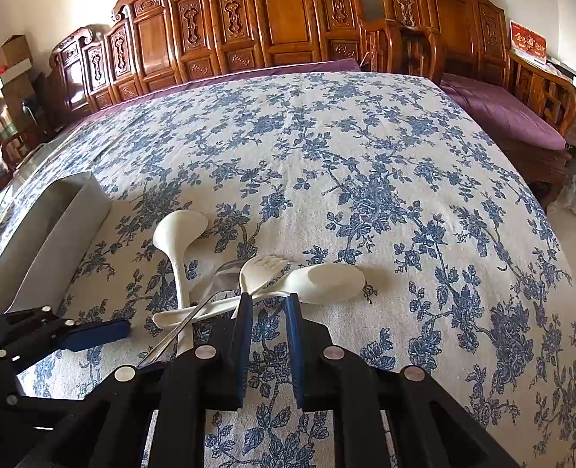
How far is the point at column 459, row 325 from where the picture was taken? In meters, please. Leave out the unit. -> 0.149
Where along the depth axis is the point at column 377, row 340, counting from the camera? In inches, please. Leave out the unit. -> 6.1
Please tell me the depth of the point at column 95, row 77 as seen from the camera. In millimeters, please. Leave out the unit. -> 1098
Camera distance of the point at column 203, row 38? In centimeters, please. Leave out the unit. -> 98.0
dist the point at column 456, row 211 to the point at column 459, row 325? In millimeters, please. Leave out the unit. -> 116
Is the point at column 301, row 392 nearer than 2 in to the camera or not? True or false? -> false
